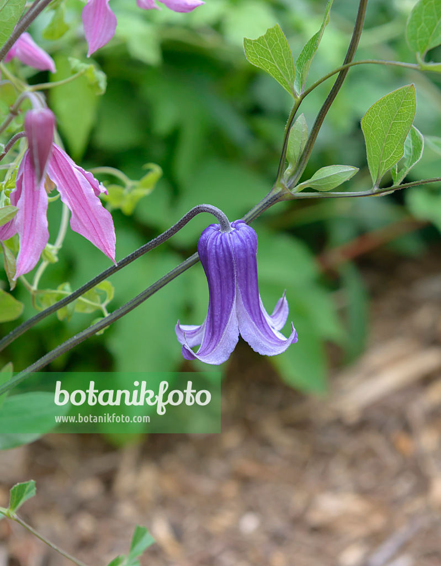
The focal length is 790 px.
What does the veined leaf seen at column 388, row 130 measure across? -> That'd be about 14mm.
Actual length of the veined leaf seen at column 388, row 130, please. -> Somewhere around 30mm.
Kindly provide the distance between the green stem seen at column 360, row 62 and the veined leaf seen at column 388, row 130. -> Straight line: 23mm.
